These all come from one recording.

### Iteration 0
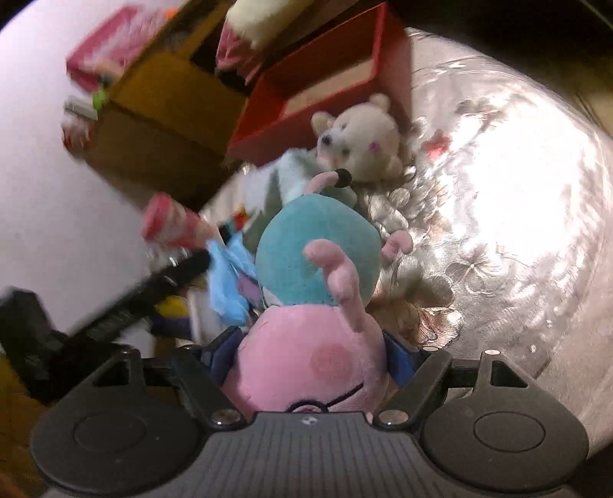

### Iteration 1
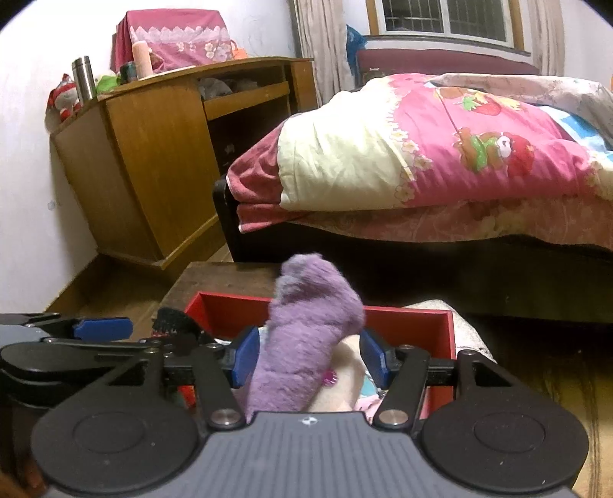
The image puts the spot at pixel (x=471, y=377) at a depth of seven centimetres.
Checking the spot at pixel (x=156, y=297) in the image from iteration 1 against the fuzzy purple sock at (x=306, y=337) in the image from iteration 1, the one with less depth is the fuzzy purple sock at (x=306, y=337) in the image from iteration 1.
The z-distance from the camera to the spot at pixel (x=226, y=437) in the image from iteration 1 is five centimetres.
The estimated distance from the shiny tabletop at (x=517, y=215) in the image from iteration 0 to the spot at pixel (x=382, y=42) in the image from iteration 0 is twenty-three centimetres.
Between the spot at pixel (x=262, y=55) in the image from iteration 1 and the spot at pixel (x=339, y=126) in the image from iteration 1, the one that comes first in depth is the spot at pixel (x=339, y=126) in the image from iteration 1.
